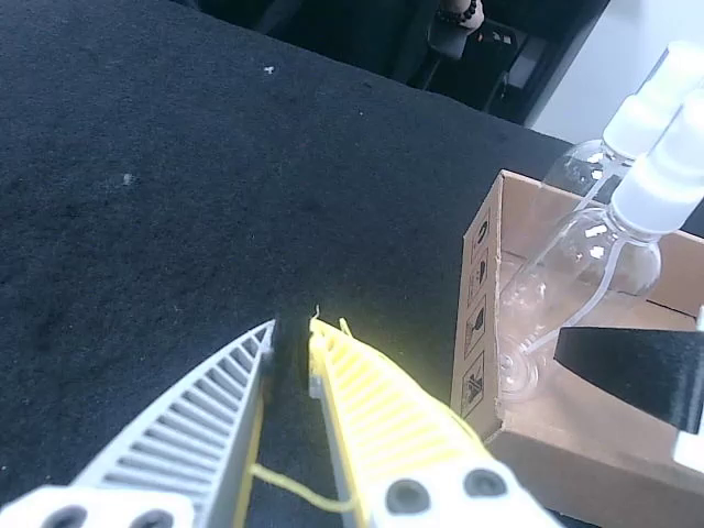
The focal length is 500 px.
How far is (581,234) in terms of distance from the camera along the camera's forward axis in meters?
0.200

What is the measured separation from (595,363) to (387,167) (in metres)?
0.209

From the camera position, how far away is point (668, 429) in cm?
24.8

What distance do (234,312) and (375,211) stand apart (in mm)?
114

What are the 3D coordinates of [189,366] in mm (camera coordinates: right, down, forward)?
(-64, 46, 213)

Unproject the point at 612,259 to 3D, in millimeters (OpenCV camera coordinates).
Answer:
(104, 1, 192)

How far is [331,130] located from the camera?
35.5 centimetres

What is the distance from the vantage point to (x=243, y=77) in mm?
375

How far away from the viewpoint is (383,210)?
309 millimetres

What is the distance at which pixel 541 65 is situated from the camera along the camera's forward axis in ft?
5.018

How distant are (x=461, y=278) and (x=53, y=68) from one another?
29.6cm

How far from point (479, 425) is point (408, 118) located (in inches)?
10.40

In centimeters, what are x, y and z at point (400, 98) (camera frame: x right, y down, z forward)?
(4.9, -12.9, 40.5)

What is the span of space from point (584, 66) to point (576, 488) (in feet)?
5.639

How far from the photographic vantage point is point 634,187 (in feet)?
0.567

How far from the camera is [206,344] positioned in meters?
0.222

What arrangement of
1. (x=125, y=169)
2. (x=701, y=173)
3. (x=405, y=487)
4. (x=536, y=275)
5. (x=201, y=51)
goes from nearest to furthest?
(x=405, y=487)
(x=701, y=173)
(x=536, y=275)
(x=125, y=169)
(x=201, y=51)

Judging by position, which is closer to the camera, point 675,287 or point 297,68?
point 675,287

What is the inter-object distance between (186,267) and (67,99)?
15.4 centimetres

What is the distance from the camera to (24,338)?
20.6cm

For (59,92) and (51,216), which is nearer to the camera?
(51,216)

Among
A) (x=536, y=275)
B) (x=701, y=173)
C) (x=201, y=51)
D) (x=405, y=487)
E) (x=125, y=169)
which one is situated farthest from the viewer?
(x=201, y=51)

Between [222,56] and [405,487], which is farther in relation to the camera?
[222,56]
